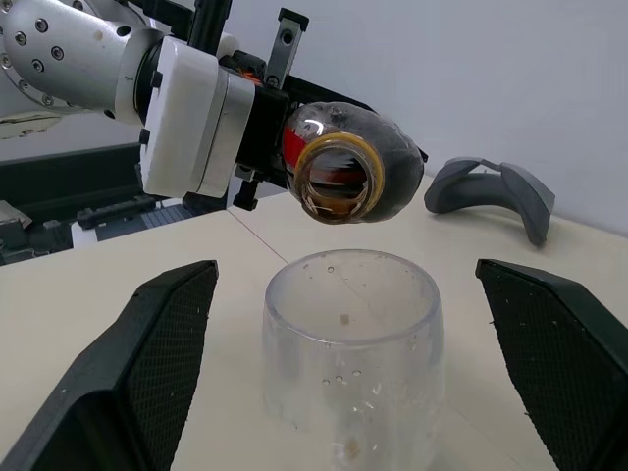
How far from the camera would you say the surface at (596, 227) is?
About 0.568 m from the camera.
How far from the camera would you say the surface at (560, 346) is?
About 0.070 m from the camera.
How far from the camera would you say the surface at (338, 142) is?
About 0.129 m from the camera.
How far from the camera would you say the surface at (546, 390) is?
About 0.074 m from the camera.
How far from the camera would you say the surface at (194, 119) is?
About 0.124 m from the camera.
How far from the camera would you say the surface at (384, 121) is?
About 0.151 m from the camera.
